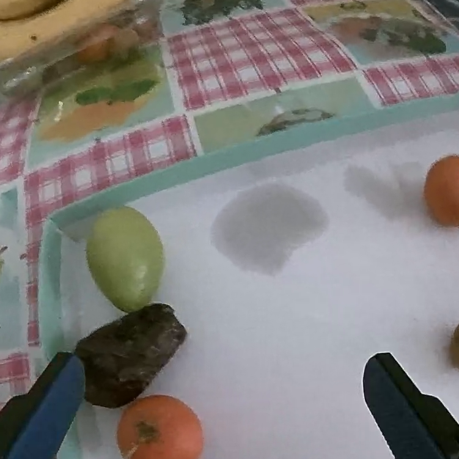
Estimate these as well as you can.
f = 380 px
From the image, the width of the green pear seen at (126, 257) is estimated at 3.6 cm.
The actual distance between the green pear seen at (126, 257) and the white tray seen at (269, 365) is close to 8.1 cm.
